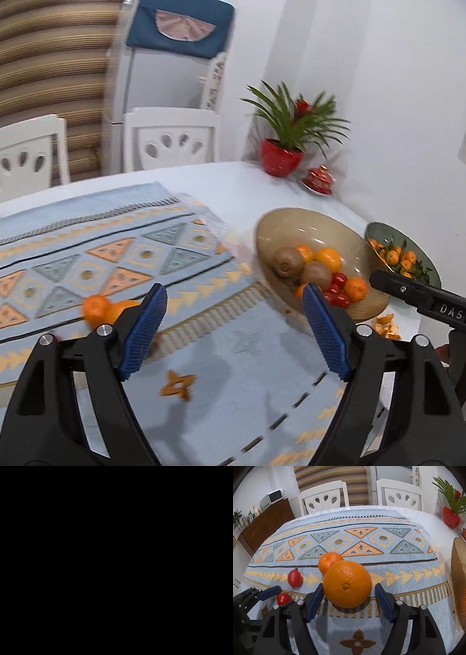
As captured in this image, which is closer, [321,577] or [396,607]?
[396,607]

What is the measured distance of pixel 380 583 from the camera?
12.9 cm

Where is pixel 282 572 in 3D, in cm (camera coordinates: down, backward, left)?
(2.4, -16.8, 15.8)

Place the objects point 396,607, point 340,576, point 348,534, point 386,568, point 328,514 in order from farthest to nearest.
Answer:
point 328,514 > point 348,534 > point 386,568 > point 340,576 > point 396,607

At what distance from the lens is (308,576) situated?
0.154 m

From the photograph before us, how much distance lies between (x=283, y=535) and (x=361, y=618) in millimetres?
392

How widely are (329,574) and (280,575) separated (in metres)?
0.154

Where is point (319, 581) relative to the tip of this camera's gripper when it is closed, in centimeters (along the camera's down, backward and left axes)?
(-0.3, -1.5, 5.2)

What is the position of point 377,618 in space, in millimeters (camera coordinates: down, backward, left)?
(74, -97, -37)

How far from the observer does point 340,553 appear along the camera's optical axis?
17.8cm

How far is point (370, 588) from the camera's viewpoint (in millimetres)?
95

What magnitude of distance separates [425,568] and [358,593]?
14.2cm

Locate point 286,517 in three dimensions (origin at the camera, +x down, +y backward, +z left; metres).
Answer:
(-0.807, -1.179, 1.152)

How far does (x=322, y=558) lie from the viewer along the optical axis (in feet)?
0.457

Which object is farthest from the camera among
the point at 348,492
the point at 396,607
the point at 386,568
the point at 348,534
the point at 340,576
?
the point at 348,492

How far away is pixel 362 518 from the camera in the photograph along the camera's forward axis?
258 millimetres

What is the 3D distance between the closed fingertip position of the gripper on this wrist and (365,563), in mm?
51

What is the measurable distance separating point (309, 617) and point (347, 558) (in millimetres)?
123

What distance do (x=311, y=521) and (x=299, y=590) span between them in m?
0.298

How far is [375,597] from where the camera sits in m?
0.116

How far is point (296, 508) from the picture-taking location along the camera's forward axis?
1396 millimetres

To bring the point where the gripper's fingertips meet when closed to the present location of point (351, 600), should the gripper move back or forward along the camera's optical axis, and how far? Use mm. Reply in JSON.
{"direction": "back", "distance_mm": 45}

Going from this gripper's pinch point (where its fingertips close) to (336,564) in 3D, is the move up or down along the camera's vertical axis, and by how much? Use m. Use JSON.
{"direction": "up", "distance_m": 0.033}

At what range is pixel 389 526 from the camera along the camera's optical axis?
211 millimetres

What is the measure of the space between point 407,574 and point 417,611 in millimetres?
82

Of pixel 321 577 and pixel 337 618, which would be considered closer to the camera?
pixel 337 618

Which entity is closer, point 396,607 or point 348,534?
point 396,607
